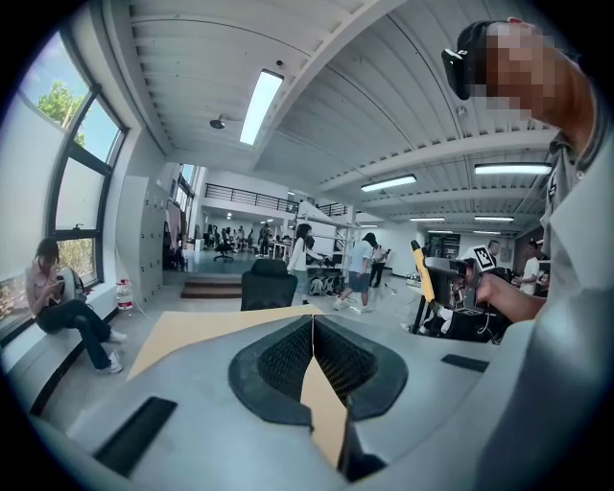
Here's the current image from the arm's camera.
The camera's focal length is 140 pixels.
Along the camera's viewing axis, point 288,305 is one hundred twenty-four centimetres out.
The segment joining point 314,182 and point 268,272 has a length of three hundred seventeen centimetres.
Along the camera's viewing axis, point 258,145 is two hundred four centimetres out.
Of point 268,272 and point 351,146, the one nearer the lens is point 268,272.
